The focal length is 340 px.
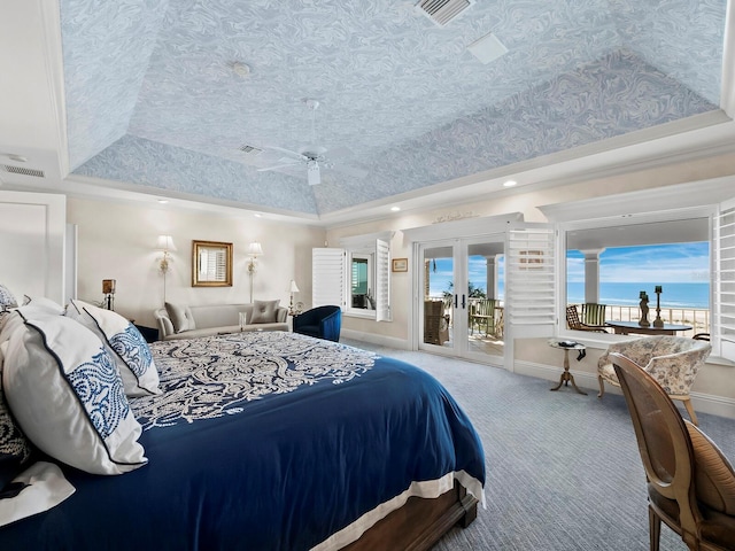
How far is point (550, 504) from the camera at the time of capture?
190 centimetres

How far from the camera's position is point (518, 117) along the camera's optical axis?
11.4 feet

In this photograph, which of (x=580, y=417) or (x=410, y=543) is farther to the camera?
(x=580, y=417)

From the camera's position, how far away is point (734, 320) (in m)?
3.05

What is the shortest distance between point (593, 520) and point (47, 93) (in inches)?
161

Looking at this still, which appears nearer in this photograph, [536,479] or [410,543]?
[410,543]

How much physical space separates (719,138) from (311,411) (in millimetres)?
4085

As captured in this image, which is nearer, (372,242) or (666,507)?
(666,507)

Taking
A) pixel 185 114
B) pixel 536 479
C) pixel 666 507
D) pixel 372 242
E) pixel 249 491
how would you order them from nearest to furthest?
pixel 249 491 < pixel 666 507 < pixel 536 479 < pixel 185 114 < pixel 372 242

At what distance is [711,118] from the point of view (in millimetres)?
2730

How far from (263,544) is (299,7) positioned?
2.91 meters

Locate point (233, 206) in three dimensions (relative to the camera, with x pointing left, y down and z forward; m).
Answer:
(2.20, -1.14, 5.63)

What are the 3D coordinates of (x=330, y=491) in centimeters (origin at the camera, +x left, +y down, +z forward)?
(14, 78, 124)

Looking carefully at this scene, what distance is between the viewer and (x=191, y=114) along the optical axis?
3721 millimetres

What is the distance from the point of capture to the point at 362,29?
2498mm

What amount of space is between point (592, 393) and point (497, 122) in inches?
122

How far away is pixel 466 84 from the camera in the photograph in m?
3.15

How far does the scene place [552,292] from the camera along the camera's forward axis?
4.31 metres

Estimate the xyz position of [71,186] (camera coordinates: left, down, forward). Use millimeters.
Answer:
(3855, -1160, 4469)

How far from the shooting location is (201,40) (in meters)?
2.61

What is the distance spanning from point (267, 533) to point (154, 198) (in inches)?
206

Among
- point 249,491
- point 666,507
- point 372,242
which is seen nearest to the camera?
point 249,491

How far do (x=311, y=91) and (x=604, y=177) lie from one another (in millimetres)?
3308
